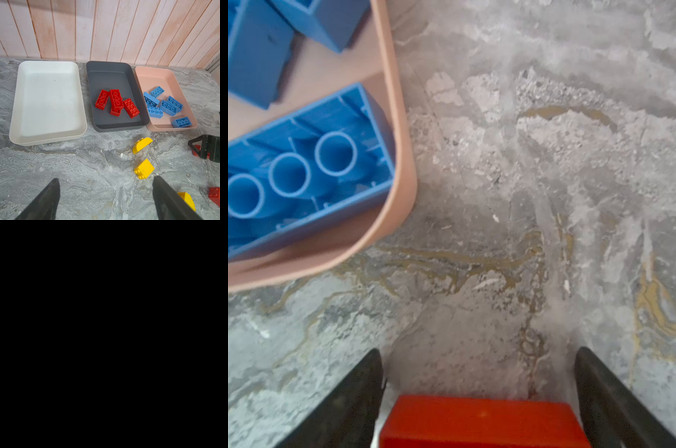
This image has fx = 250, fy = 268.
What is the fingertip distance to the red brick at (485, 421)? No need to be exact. The gap is 2 centimetres.
